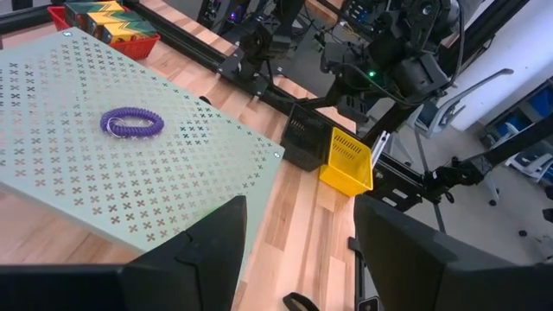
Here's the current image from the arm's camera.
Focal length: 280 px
Q1. What's the range from the camera to the yellow bin? [cm]
A1. About 71.0 centimeters

